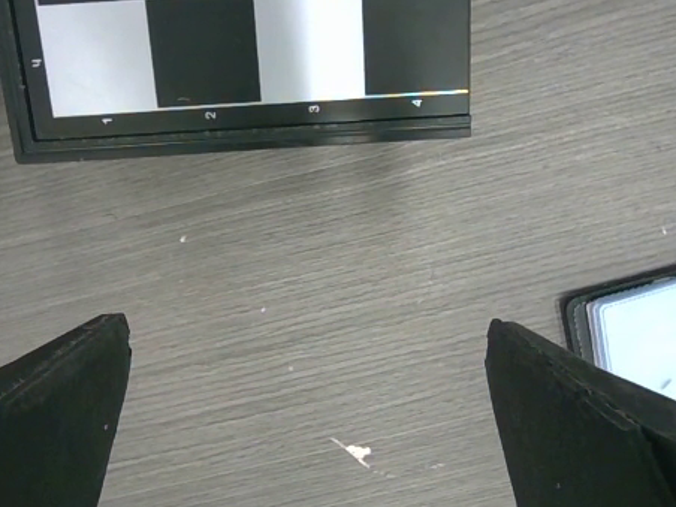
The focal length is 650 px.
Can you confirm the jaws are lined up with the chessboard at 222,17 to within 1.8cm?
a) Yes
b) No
b
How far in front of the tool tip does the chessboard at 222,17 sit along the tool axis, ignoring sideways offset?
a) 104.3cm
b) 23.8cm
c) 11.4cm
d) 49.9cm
c
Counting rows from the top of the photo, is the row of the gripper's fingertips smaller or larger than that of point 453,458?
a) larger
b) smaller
b
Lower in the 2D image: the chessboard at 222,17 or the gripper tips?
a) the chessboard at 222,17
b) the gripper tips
b
